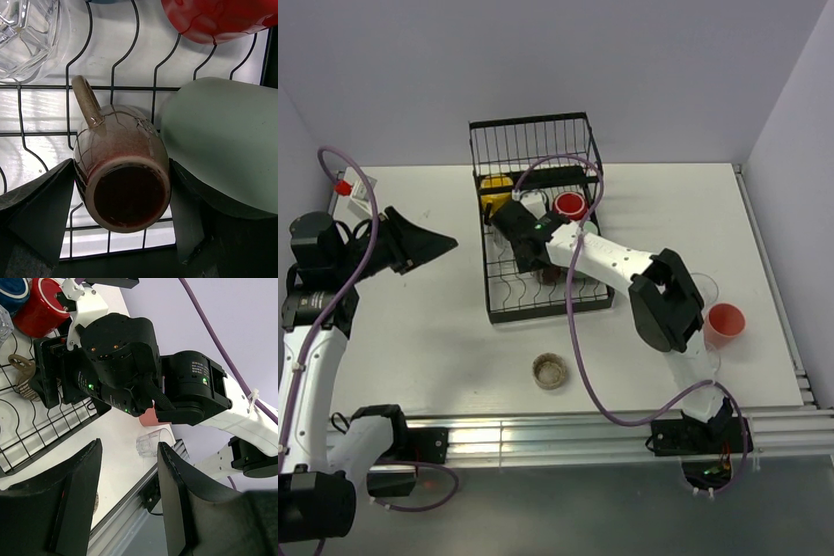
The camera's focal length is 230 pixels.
Q: distance from camera to the brown speckled mug @ x=122, y=174 (inches)? Answer in JSON.
A: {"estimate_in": 4.4}
Q: Is the fingertip distance to the pale green tumbler @ x=239, y=145 shorter than 1 inch? Answer in JSON.
A: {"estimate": false}
Q: remaining fingertip advance to the red mug @ x=216, y=17 (inches)? Answer in JSON.
A: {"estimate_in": 2.7}
Q: how far left-right is the brown speckled mug @ x=122, y=174 relative to the hand
Use inches. Answer in JSON. Use signs: + is right.
A: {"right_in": 0.1}
